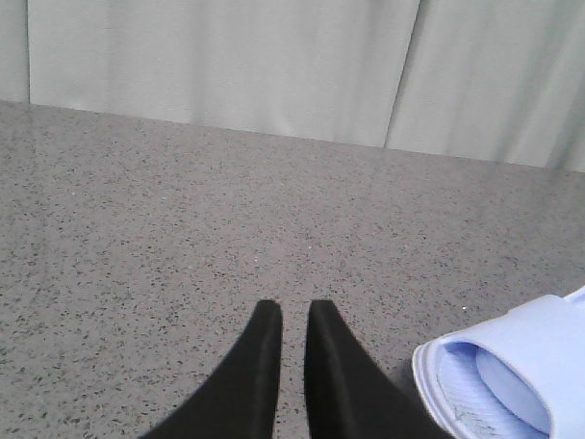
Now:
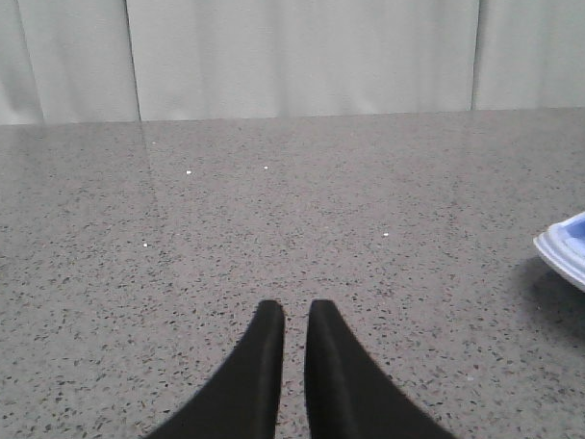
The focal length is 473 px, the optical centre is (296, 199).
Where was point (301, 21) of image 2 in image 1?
[228, 28]
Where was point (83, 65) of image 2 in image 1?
out of view
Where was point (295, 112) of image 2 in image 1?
[210, 120]
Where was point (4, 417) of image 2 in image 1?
out of view
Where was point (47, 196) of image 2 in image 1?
out of view
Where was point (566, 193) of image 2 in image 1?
[451, 274]
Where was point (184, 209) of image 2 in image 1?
[60, 251]
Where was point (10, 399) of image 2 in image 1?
out of view
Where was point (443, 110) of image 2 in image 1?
[358, 142]
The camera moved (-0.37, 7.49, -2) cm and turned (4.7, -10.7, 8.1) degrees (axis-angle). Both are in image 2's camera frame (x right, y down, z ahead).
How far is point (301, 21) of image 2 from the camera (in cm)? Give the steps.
Same point in image 1: (228, 28)
Lens distortion: small
With the camera's turn undone = (228, 28) rotated by (-4.7, 10.7, -8.1) degrees = (297, 77)
Disparity in y = 77 − 21 = 56 px
Pixels from centre = 77 − 199 = -122 px
Depth = (focal length × move down − pixels from centre × move ahead) ÷ disparity = (473 × 7.49 − (-122) × (-2)) ÷ 56 = (3542.77 − 244) ÷ 56 = 3298.77 ÷ 56 = 58.9 cm
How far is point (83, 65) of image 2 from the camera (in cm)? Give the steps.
Same point in image 1: out of view, so can't triangulate
Depth by eye ≈ 58.1 cm
